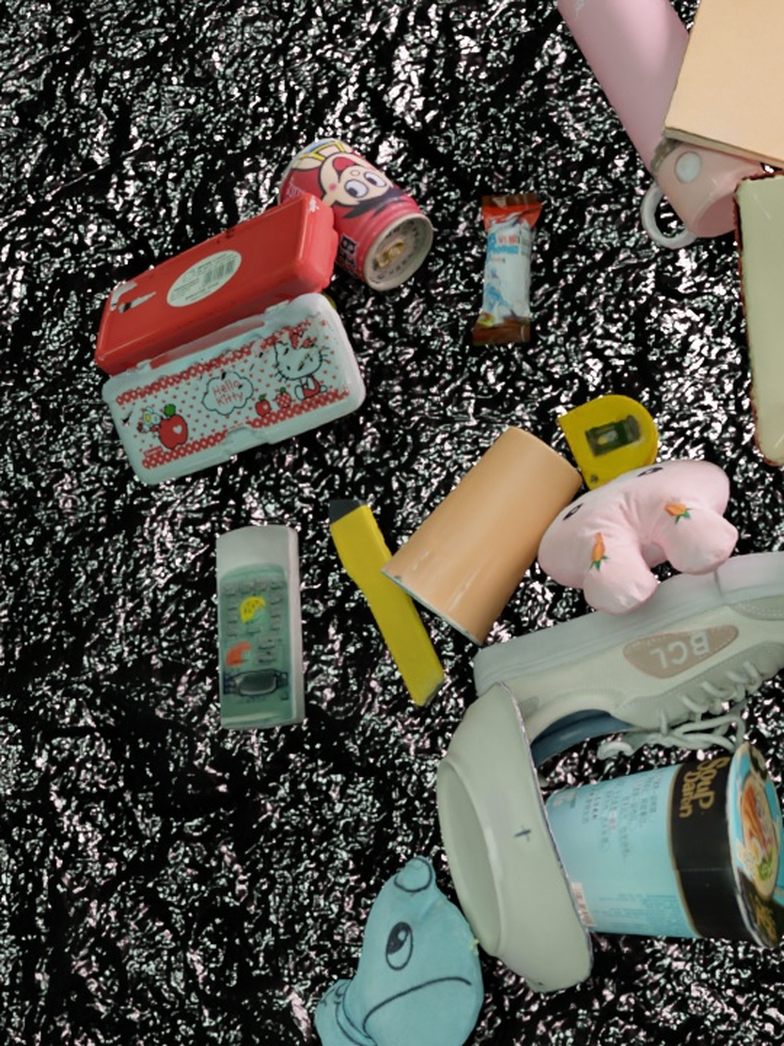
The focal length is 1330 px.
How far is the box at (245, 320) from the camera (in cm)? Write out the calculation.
Edge pixels: (103, 395), (333, 304)
Actual span ≈ 16.6 cm
Apparent span = √((333 - 103)² + (395 - 304)²) = 247 px
Distance from the camera = focal length · actual span / apparent span = 1330 · 16.6 / 247 = 89.4 cm
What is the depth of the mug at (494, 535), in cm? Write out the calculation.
Edge pixels: (551, 447), (431, 611)
Actual span ≈ 12.7 cm
Apparent span = √((551 - 431)² + (611 - 447)²) = 203 px
Distance from the camera = focal length · actual span / apparent span = 1330 · 12.7 / 203 = 83.2 cm
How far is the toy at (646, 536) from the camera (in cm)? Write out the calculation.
Edge pixels: (544, 571), (729, 480)
Actual span ≈ 11.8 cm
Apparent span = √((729 - 544)² + (571 - 480)²) = 206 px
Distance from the camera = focal length · actual span / apparent span = 1330 · 11.8 / 206 = 76.2 cm
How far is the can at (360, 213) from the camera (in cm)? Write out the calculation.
Edge pixels: (292, 159), (419, 268)
Actual span ≈ 11.4 cm
Apparent span = √((419 - 292)² + (268 - 159)²) = 167 px
Distance from the camera = focal length · actual span / apparent span = 1330 · 11.4 / 167 = 90.8 cm
